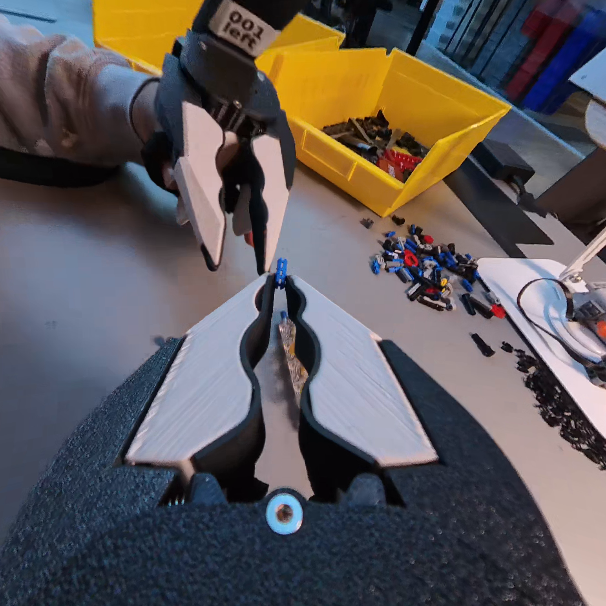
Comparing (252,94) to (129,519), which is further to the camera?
(252,94)

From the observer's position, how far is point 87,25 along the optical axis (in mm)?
2180

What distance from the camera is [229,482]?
175 millimetres

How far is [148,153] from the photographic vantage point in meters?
0.23

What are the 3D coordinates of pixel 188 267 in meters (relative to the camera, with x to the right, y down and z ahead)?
(-0.100, -0.030, 0.267)

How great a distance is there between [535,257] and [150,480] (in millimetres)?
522

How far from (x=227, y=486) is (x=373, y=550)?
0.15 meters

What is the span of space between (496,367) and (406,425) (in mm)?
269

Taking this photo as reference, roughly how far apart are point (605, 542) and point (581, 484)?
35 millimetres

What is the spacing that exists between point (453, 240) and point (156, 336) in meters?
0.37

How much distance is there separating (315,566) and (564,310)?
423 mm

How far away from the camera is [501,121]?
3.62m

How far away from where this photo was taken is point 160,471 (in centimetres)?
5.9

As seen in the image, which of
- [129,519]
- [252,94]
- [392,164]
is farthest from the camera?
[392,164]

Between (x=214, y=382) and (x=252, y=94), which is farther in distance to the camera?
(x=252, y=94)

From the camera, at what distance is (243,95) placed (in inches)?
8.51

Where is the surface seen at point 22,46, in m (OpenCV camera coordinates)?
(-0.222, -0.202, 0.241)

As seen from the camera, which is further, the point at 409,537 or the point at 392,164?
the point at 392,164

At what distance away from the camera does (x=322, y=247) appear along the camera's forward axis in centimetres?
33.4

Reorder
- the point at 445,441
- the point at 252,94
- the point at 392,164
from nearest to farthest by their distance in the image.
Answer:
the point at 445,441 < the point at 252,94 < the point at 392,164

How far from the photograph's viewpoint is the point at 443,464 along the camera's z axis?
2.54 inches

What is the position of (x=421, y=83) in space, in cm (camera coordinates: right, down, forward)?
(19.0, -35.8, 54.2)

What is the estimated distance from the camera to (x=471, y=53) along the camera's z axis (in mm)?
4614
